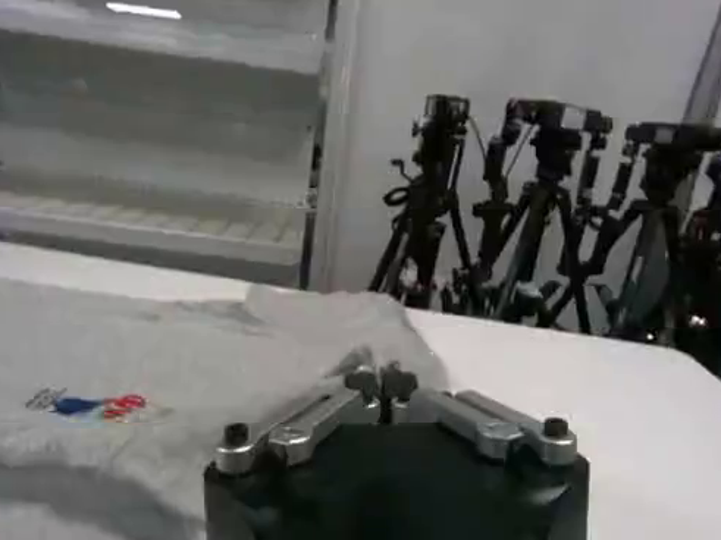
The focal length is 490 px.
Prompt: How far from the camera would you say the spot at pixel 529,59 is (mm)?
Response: 1433

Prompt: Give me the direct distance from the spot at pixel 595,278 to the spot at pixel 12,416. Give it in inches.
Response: 54.1

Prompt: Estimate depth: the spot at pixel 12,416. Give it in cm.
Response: 30.6

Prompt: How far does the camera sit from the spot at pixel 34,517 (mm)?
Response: 244

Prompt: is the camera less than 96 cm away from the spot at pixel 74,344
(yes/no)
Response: yes

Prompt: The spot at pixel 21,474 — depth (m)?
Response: 0.257

